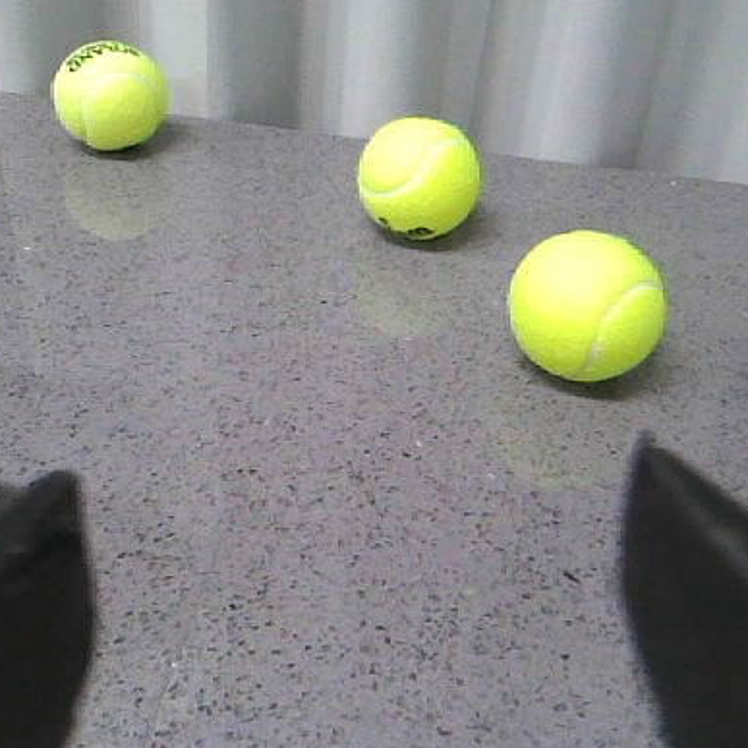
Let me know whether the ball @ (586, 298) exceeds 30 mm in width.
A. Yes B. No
A

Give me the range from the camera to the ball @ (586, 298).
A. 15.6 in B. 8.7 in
A

